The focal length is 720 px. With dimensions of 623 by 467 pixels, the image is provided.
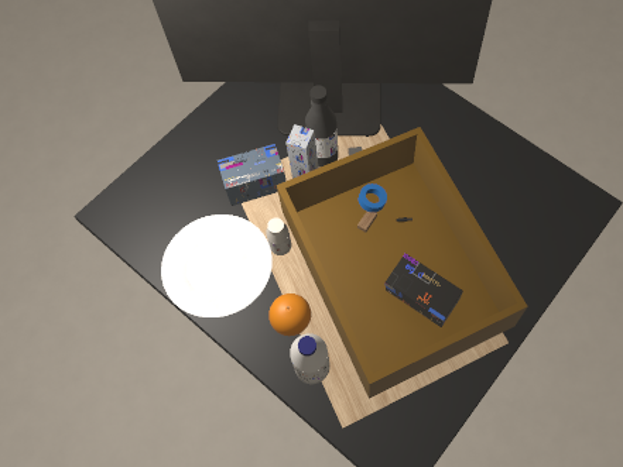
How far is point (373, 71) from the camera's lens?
56.10 inches

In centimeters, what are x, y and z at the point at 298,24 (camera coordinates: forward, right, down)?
(130.5, -2.5, -38.5)

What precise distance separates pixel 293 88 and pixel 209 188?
0.287 m

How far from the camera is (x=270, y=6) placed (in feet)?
4.144

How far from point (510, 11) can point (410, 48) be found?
1.515 metres

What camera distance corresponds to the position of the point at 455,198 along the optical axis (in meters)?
1.305

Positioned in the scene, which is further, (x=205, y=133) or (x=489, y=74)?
(x=489, y=74)

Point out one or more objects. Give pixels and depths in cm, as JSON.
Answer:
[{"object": "bottle", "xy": [322, 126], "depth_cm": 134.6}, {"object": "plate", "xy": [216, 265], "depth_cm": 140.8}]

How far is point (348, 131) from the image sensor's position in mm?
1503

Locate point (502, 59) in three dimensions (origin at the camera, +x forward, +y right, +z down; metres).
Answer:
(2.572, 0.705, -0.643)

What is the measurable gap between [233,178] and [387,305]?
0.381 m

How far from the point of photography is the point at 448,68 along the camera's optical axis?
55.24 inches

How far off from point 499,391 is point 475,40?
1167mm

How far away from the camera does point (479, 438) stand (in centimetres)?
205.9

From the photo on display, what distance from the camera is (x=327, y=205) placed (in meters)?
1.446

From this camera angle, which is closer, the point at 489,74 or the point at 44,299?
the point at 44,299

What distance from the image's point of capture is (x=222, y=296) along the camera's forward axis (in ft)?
4.532
